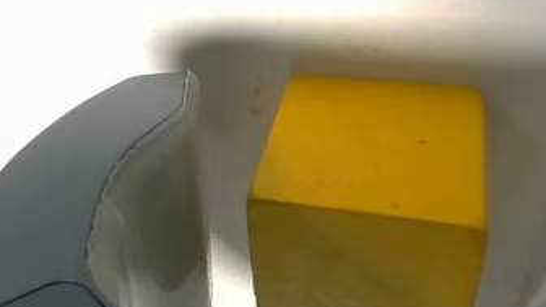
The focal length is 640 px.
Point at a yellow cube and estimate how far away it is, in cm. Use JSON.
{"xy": [369, 185], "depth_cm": 11.1}
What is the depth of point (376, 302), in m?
0.115
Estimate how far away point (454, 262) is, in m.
0.105
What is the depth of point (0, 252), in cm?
8.0
